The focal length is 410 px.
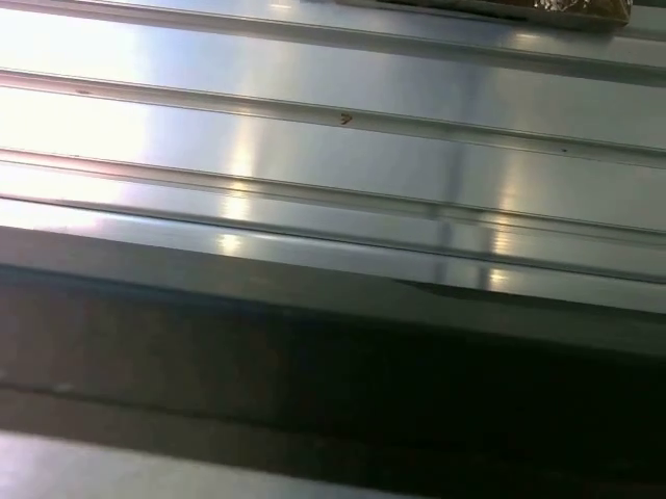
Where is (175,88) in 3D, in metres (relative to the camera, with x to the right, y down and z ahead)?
(-0.077, -0.082, 0.202)

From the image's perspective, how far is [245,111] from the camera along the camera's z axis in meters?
0.205

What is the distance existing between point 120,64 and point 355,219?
140 millimetres

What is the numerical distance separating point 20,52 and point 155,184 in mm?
91

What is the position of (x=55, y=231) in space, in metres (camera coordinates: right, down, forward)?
(-0.142, -0.013, 0.210)

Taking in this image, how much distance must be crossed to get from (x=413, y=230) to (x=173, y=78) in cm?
14.1

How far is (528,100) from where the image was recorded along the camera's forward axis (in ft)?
0.663

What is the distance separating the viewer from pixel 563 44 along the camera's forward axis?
0.202 m

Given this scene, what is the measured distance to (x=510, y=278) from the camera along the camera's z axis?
20.7 cm

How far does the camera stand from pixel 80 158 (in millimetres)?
202

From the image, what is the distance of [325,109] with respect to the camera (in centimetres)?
20.6

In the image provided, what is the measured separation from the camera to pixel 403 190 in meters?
0.207

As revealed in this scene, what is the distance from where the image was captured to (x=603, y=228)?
0.206 m

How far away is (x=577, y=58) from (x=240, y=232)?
0.188m

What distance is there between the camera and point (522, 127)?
7.95 inches

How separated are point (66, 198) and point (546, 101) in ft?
0.804

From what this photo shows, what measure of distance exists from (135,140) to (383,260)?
138mm

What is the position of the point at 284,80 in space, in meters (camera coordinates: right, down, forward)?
(-0.023, -0.086, 0.202)
